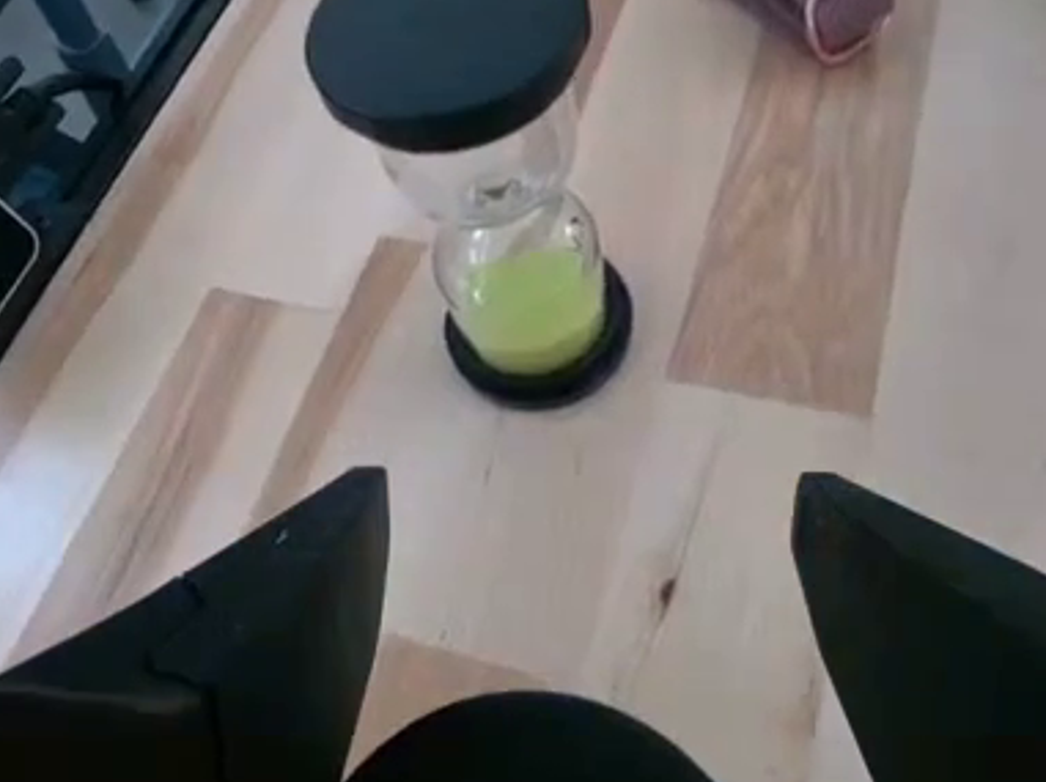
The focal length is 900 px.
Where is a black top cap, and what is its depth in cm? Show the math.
Location: (448, 31)
Edge pixels: (310, 73), (587, 3)
Apparent span = sqrt((587 - 310)^2 + (73 - 3)^2) = 286 px
Actual span ≈ 4.4 cm
Depth = focal length * actual span / apparent span = 900 * 4.4 / 286 = 13.8 cm
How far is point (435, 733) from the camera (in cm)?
8.6
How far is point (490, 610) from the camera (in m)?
0.194
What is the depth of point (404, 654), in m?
0.193
